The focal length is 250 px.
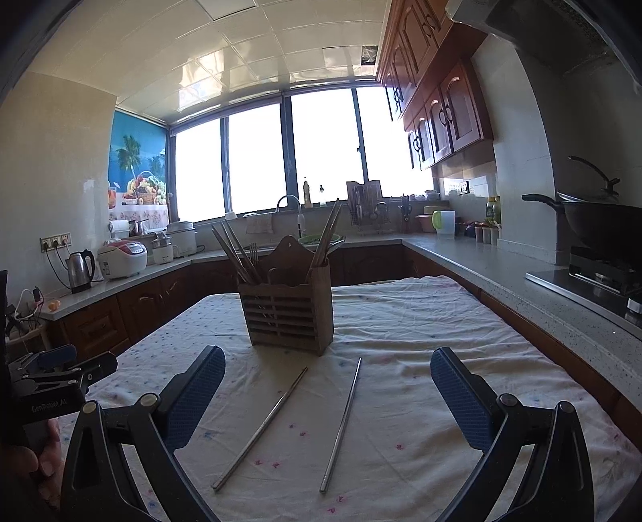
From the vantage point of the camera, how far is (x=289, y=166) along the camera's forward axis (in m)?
2.06

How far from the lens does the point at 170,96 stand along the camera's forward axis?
4.783ft

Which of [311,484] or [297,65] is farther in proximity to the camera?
[297,65]

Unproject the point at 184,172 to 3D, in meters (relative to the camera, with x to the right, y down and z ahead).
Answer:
(-1.504, -1.095, 2.144)

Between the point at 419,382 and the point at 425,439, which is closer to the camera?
the point at 425,439

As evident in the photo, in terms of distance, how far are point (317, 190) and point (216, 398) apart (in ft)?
6.61

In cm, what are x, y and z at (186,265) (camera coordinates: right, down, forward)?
(-95.3, -7.3, 149.5)

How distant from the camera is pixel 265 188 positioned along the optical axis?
215.1cm

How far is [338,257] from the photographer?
1.48 metres

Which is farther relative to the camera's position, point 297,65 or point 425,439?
point 297,65

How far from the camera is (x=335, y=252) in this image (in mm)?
1472

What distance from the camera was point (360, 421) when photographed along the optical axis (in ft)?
0.75

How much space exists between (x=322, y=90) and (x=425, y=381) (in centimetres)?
246.0

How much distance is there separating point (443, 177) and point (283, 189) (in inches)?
56.75

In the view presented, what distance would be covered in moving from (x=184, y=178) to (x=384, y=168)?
2.02 meters

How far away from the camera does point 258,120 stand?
2.00m

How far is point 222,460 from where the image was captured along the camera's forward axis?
17.5cm

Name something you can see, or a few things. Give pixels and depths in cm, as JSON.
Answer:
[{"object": "cloth", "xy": [421, 361], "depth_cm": 31.9}, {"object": "wooden box", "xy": [287, 309], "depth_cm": 37.8}]
